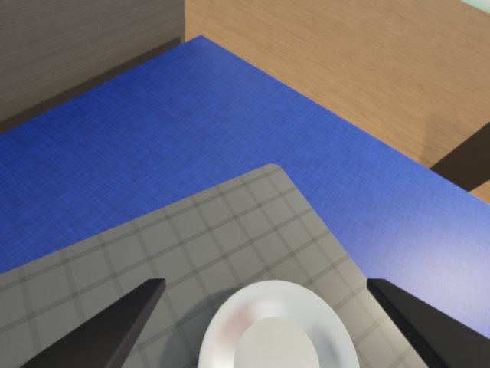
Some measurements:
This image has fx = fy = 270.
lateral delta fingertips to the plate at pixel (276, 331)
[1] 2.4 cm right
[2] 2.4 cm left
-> [1]
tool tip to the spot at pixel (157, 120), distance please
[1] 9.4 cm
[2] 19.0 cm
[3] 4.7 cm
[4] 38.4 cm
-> [4]
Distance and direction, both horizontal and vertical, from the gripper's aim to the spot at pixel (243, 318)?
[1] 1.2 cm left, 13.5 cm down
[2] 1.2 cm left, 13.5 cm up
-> [1]
